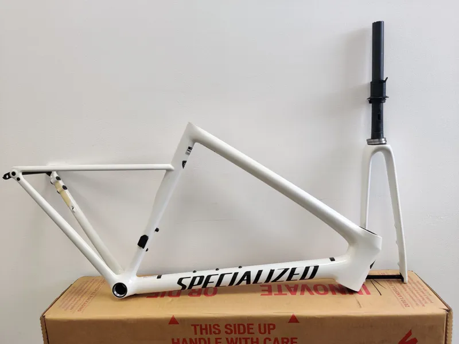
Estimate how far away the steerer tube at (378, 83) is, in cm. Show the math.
Endpoints: (380, 21), (376, 144)
Real size ≈ 31.0 cm
Size in the image = √((380 − 376)² + (144 − 21)²) = 123 px
Focal length ≈ 360 px
Depth = focal length × real size / size in the image = 360 × 31.0 / 123 = 90.7 cm
